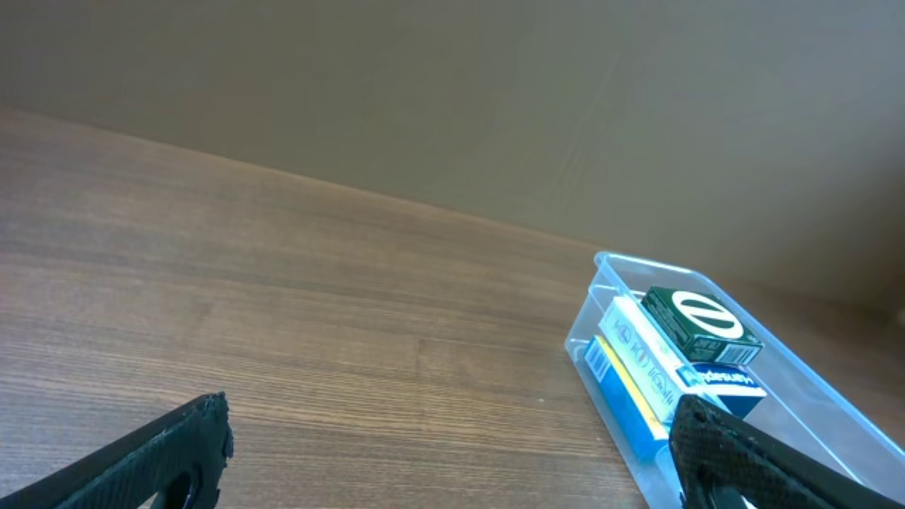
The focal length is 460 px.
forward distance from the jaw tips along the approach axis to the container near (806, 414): 171mm
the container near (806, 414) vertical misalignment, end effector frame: Down: 172mm
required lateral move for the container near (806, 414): Right
